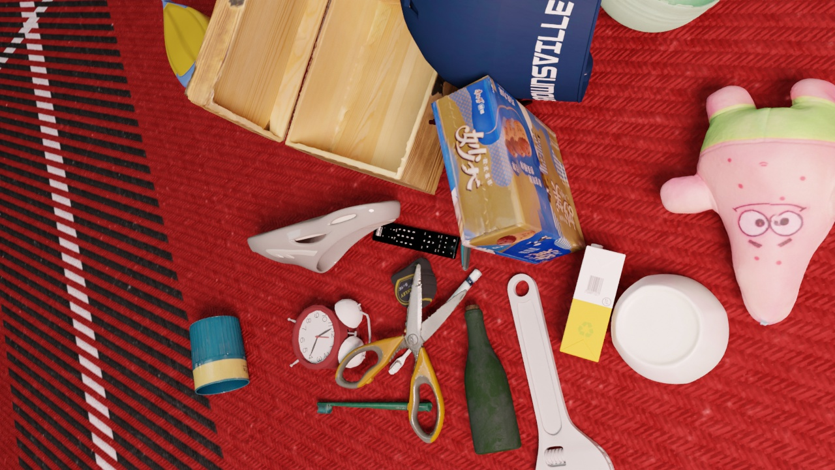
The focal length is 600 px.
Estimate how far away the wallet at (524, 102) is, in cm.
74.8
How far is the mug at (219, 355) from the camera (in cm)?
96.1
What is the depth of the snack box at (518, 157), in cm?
65.1
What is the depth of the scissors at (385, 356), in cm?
77.3
